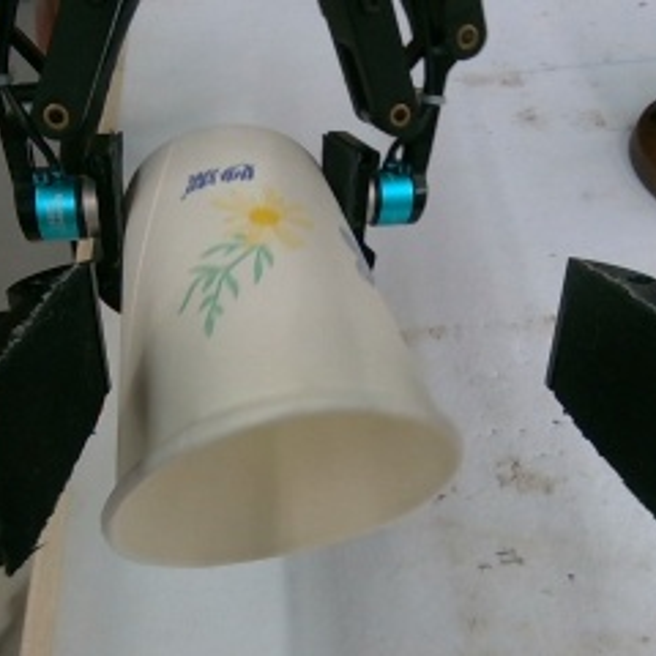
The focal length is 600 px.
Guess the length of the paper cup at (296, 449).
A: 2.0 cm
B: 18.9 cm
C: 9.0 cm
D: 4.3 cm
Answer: C
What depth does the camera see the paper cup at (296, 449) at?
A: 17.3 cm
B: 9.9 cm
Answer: B
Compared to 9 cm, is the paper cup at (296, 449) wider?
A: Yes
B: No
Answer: B
